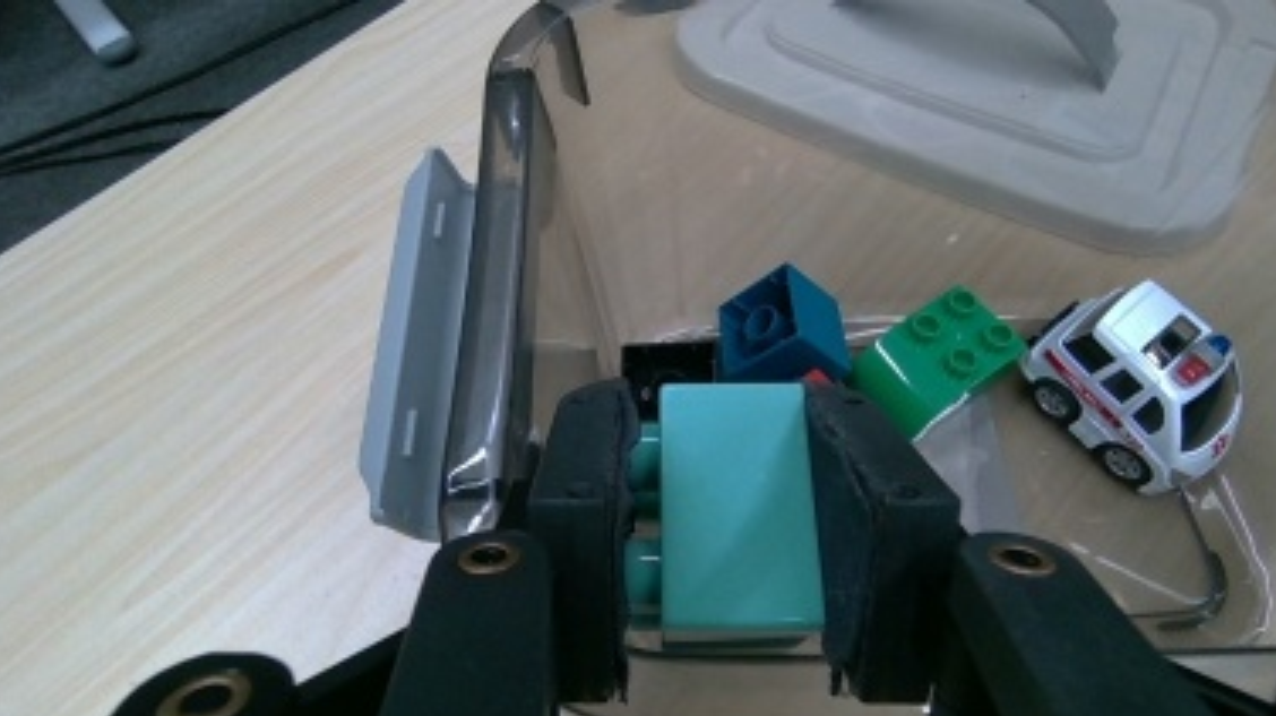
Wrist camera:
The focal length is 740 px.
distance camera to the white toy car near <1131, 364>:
22 centimeters
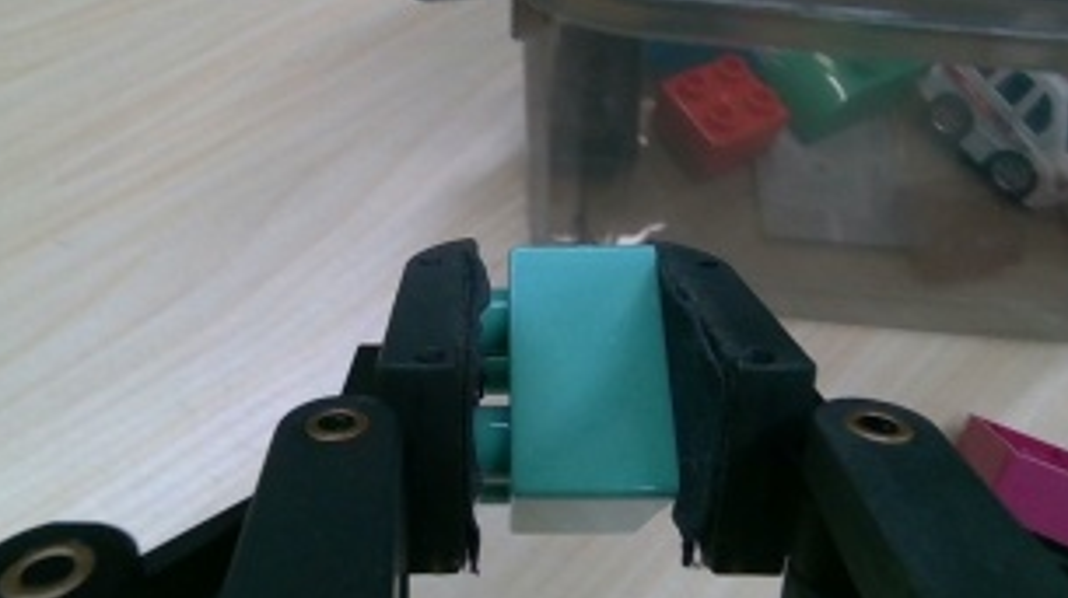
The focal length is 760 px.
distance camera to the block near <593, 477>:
9 centimeters
